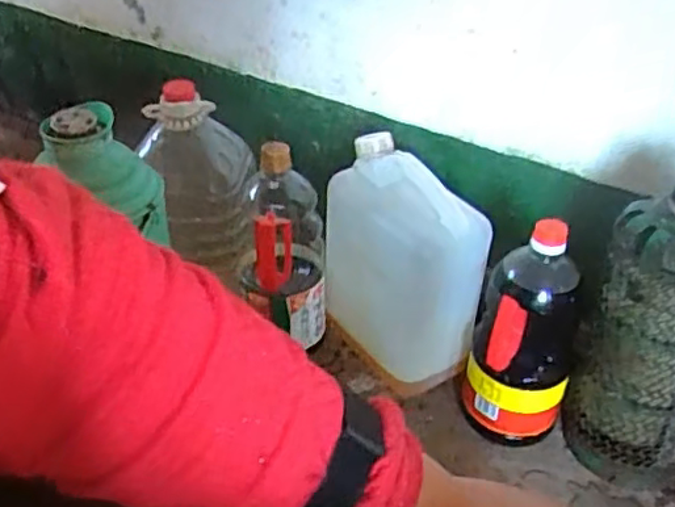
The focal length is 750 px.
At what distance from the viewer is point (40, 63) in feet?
4.497

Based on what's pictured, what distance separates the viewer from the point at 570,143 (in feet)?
3.166

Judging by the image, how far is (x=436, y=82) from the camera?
3.340ft

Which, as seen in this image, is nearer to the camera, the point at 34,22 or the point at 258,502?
the point at 258,502

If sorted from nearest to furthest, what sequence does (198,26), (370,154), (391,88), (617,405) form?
(617,405) < (370,154) < (391,88) < (198,26)

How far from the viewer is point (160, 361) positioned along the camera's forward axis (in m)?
0.270

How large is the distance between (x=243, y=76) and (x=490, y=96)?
39.0 cm

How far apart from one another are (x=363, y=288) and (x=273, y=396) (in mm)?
635

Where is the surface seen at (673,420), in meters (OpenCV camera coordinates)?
(0.349, 0.174, 0.787)

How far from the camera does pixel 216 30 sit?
3.808ft

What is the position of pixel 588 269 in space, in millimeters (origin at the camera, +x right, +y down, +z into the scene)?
(330, 21, 988)

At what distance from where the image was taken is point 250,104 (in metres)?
1.194

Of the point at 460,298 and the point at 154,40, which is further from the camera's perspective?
the point at 154,40

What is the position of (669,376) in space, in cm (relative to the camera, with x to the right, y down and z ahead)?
(33.3, 12.3, 76.0)

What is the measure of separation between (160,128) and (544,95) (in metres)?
0.487

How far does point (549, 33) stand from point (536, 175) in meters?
0.179

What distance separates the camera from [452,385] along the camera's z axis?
3.114 ft

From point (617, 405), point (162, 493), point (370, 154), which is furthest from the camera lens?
point (370, 154)

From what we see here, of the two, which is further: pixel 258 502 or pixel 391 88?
pixel 391 88

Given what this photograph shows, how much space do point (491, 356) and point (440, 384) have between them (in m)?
0.127

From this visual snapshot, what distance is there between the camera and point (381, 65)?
1.042 m

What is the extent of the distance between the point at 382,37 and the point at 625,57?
1.035 feet

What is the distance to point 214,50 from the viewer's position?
3.863 ft
